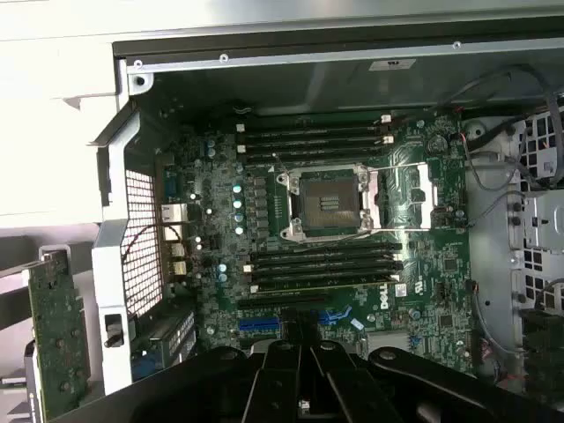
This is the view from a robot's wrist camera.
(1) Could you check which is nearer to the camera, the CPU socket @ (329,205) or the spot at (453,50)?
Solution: the spot at (453,50)
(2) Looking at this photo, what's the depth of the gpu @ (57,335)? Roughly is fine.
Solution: 309 millimetres
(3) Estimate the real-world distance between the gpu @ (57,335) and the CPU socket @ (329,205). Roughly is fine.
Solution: 280 millimetres
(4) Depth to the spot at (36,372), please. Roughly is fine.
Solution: 290 millimetres
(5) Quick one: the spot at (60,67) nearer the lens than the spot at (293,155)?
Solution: yes
